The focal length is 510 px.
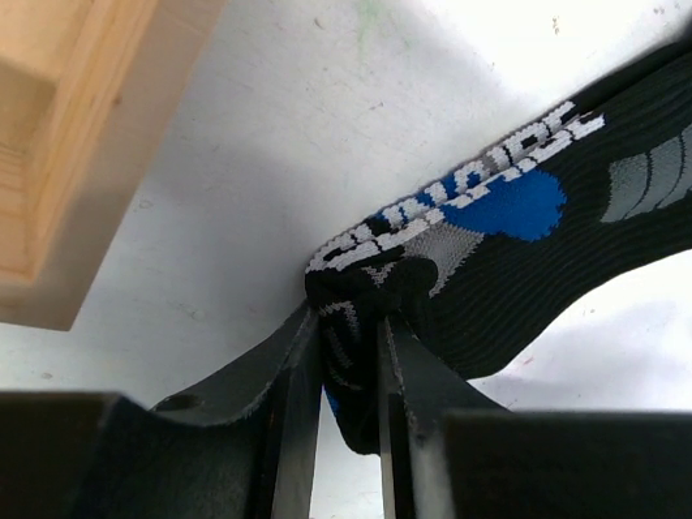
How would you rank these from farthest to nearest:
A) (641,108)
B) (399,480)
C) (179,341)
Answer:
(641,108)
(179,341)
(399,480)

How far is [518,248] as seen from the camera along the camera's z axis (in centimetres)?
16.4

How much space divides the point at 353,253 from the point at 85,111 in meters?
0.085

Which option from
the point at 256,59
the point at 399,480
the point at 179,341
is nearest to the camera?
the point at 399,480

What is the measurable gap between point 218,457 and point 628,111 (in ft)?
0.544

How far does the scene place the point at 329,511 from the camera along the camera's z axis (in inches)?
8.43

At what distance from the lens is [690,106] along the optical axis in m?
0.165

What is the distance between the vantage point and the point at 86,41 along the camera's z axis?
0.083 m

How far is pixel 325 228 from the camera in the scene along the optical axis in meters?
0.142

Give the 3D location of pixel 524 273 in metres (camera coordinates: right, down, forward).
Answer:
(0.061, 0.005, 0.171)

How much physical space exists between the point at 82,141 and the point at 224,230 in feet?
0.213

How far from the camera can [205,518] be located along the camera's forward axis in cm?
4.9

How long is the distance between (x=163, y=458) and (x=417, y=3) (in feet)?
0.385

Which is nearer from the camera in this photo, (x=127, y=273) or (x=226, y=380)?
(x=226, y=380)

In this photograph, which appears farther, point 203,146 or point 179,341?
point 179,341

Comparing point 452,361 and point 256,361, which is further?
point 452,361

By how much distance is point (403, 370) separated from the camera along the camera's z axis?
0.302 ft

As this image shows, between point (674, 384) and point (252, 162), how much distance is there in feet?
1.183

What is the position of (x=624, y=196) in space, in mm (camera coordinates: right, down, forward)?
(98, -22, 174)

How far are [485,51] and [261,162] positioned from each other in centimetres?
7.0

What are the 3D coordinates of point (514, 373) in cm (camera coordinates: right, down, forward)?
(7.7, 5.2, 23.1)

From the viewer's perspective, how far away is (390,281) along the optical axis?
0.143 metres

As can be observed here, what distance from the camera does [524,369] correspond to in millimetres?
234
